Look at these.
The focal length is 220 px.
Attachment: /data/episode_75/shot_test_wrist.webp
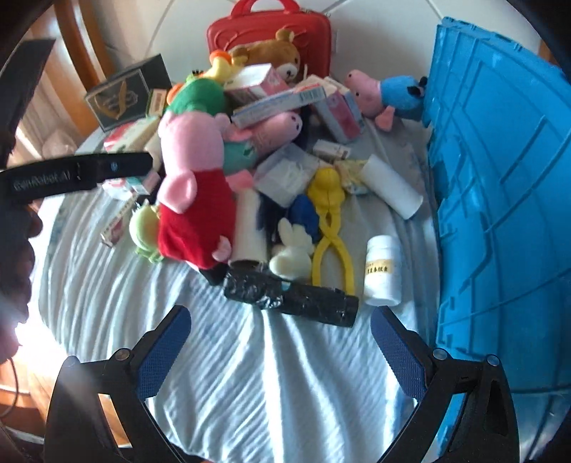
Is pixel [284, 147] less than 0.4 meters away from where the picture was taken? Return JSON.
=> {"value": true}
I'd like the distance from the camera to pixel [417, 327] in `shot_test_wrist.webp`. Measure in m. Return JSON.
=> {"value_m": 0.218}
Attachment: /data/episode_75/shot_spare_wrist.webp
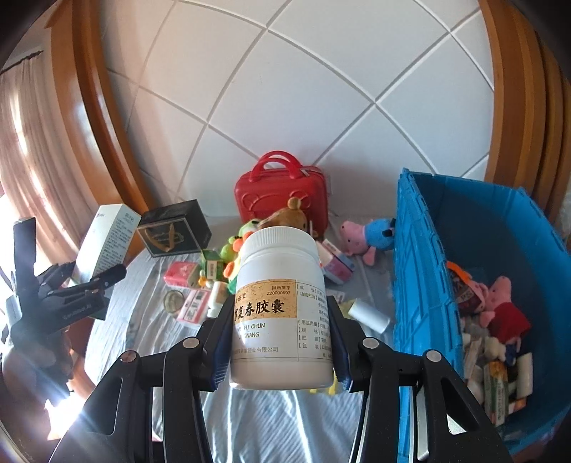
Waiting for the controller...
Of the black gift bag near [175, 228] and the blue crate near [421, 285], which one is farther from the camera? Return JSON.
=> {"value": "black gift bag"}
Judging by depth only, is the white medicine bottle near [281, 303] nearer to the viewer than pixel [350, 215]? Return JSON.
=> {"value": true}
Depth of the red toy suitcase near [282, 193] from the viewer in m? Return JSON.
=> {"value_m": 0.636}
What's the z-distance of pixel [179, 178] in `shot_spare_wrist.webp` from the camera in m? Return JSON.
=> {"value_m": 0.876}
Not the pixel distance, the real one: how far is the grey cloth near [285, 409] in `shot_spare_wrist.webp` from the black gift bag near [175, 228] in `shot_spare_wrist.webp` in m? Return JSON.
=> {"value_m": 0.664}
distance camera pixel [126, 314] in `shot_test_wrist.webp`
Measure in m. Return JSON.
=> {"value_m": 0.229}
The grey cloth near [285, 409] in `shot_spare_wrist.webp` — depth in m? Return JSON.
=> {"value_m": 0.368}
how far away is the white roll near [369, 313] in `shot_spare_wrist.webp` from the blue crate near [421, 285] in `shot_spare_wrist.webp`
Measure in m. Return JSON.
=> {"value_m": 0.230}
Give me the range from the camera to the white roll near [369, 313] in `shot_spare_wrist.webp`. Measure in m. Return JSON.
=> {"value_m": 0.460}
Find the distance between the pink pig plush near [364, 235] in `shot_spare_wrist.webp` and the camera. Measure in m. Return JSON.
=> {"value_m": 0.605}
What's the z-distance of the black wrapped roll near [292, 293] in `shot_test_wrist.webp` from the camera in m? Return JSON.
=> {"value_m": 0.227}
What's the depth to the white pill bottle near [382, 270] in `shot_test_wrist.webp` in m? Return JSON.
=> {"value_m": 0.224}
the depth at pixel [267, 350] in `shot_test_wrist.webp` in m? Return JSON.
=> {"value_m": 0.223}
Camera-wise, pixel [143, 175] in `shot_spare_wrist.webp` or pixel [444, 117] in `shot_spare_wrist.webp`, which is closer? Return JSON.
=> {"value": "pixel [444, 117] in `shot_spare_wrist.webp`"}
